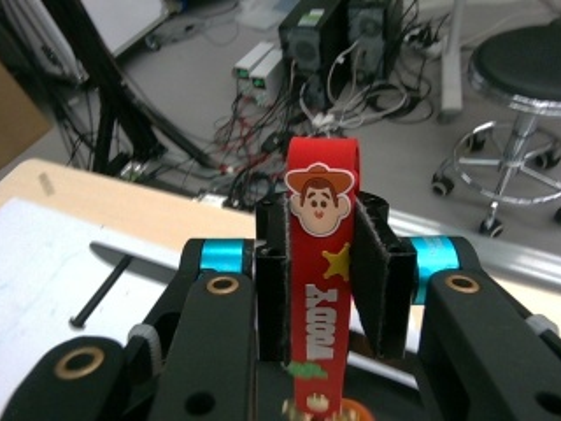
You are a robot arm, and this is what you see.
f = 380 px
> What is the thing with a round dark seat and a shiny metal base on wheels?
It is a rolling stool.
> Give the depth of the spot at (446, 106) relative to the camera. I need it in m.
I'd say 1.28 meters.
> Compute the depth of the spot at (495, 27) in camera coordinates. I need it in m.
Approximately 1.63 meters.
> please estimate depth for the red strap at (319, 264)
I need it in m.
Approximately 0.10 meters.
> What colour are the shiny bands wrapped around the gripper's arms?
Bright turquoise blue
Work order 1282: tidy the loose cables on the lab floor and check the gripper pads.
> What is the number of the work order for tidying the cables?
The work order number is 1282.
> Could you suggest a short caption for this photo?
Robot gripper holding a cartoon-decorated strap
